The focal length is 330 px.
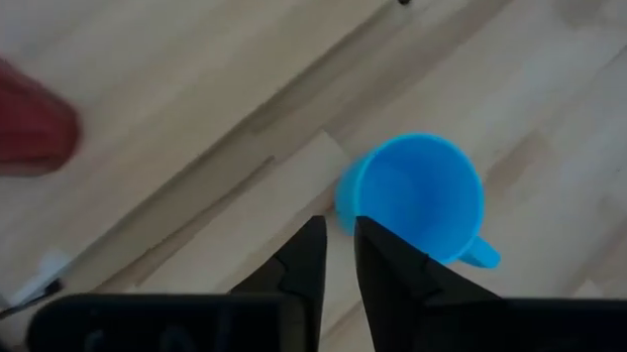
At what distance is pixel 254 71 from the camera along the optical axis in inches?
9.80

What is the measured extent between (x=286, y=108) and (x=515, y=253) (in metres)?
0.255

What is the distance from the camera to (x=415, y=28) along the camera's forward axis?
1.029 feet

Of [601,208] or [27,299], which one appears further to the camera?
[601,208]

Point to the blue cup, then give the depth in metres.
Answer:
(418, 196), 0.276 metres

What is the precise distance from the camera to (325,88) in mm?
300

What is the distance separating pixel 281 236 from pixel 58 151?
171 mm

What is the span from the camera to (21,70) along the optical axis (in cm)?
23.2

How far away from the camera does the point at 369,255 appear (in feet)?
0.289

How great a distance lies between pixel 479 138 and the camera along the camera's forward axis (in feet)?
1.022

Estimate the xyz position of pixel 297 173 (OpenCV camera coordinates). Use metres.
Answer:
(-0.014, -0.002, 0.291)

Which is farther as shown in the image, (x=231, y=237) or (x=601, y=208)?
(x=601, y=208)

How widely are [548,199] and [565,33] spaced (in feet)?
0.563

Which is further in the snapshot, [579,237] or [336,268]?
[579,237]

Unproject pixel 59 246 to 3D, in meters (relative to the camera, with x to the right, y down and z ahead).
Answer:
(-0.177, 0.049, 0.225)

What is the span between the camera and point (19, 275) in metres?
0.220

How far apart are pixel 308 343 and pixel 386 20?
316mm

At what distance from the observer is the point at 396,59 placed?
0.309 meters
